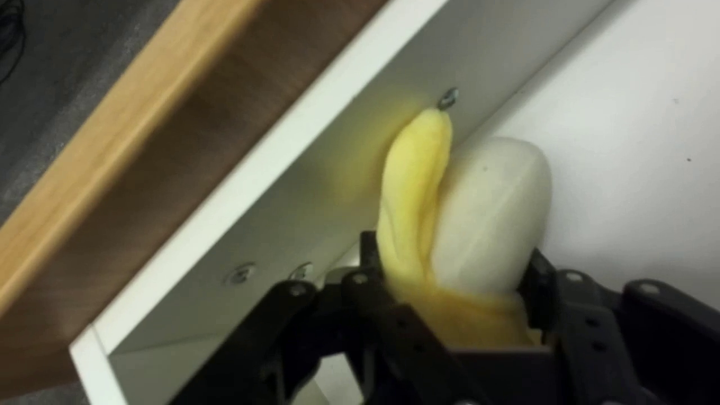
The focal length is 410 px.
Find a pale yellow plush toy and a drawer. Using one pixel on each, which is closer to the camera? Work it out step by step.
Pale yellow plush toy: at (466, 304), depth ≈ 13.2 cm
Drawer: at (568, 83), depth ≈ 17.5 cm
Compare the depths: 13.2 < 17.5
Answer: pale yellow plush toy
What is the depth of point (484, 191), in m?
0.137
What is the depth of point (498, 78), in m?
0.157
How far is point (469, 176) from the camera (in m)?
0.141
